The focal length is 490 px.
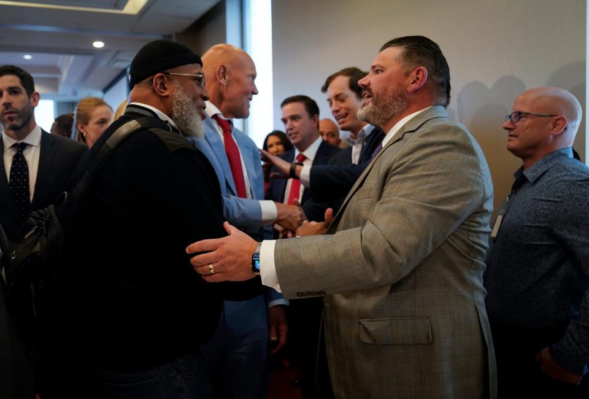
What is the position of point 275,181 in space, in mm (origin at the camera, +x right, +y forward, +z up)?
(-161, 4055, 151)

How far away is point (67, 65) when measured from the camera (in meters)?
11.2

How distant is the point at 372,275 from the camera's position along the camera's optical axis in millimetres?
1258

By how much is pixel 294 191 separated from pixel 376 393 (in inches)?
95.8

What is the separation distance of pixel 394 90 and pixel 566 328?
116 centimetres

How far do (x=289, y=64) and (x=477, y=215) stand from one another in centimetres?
411

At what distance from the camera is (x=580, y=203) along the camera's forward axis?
1.92m

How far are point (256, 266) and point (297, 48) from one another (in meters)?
4.17

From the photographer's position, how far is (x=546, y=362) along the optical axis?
1.93 m

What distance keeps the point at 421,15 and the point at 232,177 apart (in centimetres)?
204

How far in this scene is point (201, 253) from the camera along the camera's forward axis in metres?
1.33

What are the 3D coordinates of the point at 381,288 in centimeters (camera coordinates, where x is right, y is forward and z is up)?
(25, 142, -26)

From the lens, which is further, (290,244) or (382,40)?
(382,40)

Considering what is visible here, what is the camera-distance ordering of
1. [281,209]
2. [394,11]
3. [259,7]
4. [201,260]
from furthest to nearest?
[259,7] → [394,11] → [281,209] → [201,260]

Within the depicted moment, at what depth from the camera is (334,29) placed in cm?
443

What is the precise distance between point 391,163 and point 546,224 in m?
0.97

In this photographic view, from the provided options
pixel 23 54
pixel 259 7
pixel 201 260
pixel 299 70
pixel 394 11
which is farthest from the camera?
pixel 23 54

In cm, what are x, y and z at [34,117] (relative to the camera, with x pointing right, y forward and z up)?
(-152, 284, 48)

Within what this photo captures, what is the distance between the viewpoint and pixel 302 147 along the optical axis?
4.03 metres

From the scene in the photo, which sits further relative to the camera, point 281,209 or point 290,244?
point 281,209

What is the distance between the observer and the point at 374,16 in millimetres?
3854

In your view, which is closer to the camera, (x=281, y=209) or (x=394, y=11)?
(x=281, y=209)

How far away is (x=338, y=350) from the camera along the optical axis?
1.54 metres
